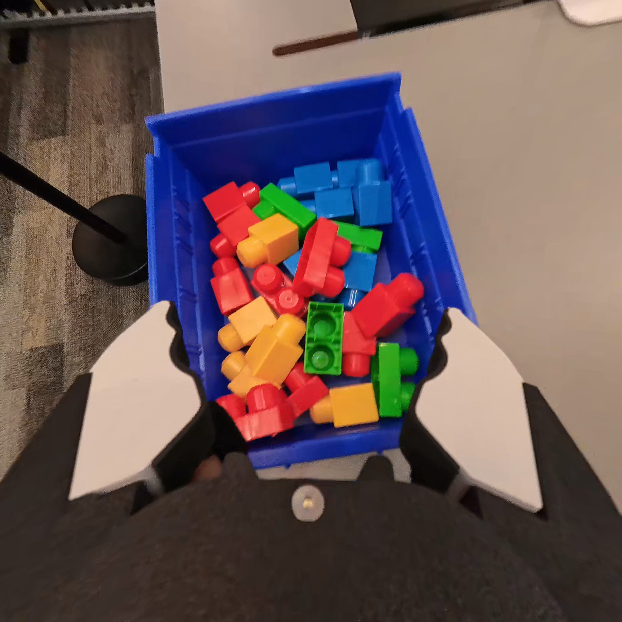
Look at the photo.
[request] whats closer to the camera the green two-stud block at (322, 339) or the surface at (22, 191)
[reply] green two-stud block at (322, 339)
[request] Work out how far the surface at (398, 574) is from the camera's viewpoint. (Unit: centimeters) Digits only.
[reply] 4.1
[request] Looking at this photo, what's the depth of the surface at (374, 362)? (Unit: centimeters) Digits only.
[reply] 26.0
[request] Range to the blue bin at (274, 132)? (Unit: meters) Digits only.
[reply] 0.253
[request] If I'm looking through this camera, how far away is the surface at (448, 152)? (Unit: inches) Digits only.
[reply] 12.7
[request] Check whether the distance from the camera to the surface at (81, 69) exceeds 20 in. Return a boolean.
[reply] true
